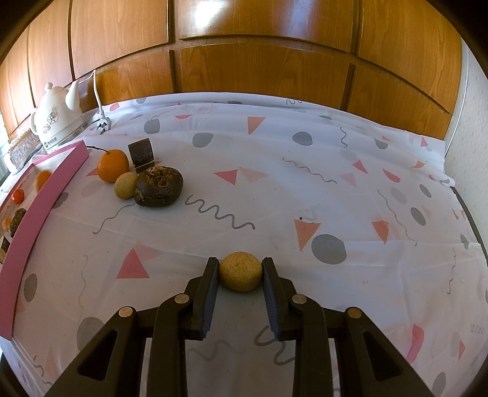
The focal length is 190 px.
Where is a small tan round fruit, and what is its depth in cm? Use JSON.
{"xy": [240, 271], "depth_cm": 10.5}
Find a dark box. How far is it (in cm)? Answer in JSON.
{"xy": [142, 154], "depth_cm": 17.9}
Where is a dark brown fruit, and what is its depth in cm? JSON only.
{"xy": [159, 186], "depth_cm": 14.9}
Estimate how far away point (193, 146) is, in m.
0.227
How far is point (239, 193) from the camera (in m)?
0.172
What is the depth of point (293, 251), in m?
0.132
